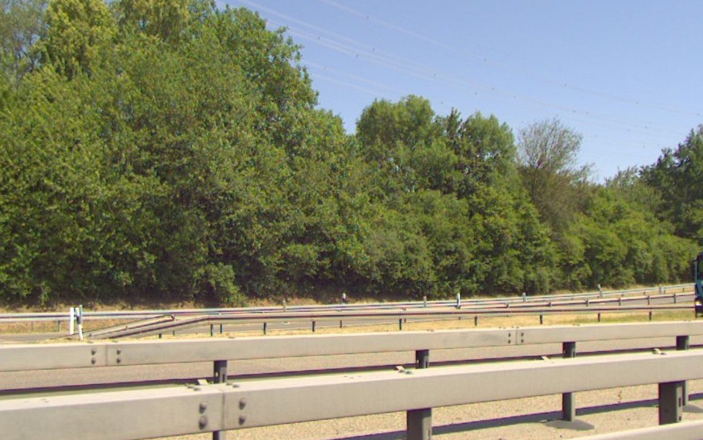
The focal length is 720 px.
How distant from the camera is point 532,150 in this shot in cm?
6333

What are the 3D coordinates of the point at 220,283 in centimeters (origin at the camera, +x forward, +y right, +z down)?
(3785, -700, 327)

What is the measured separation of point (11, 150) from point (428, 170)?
31.9 m

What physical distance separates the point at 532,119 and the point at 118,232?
135 ft

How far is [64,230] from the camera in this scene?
32.3 m

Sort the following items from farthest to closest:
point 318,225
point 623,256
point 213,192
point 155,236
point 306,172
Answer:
point 623,256 > point 318,225 > point 306,172 > point 213,192 > point 155,236

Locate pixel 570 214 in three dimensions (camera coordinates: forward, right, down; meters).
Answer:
(63.56, 18.39, -0.31)

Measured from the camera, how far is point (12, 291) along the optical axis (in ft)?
103

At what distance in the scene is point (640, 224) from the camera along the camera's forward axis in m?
73.8

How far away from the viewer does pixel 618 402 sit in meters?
8.79

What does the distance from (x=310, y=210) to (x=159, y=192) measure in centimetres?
868

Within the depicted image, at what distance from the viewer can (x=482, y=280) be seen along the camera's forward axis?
55.8 meters

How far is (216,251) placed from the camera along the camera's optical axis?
130 feet

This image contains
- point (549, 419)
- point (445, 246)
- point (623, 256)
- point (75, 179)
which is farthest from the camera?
point (623, 256)

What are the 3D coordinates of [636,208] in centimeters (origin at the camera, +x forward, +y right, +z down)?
(7257, 2708, -95)

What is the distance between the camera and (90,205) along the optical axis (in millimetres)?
35805

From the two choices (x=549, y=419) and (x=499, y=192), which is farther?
(x=499, y=192)

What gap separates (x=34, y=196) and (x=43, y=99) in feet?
14.2

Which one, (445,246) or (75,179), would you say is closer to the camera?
(75,179)

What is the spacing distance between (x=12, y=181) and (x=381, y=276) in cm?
2333

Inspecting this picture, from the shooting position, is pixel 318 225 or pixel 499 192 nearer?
pixel 318 225

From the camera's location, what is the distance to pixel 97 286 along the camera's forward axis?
113 ft

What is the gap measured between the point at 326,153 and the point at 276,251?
7666 millimetres
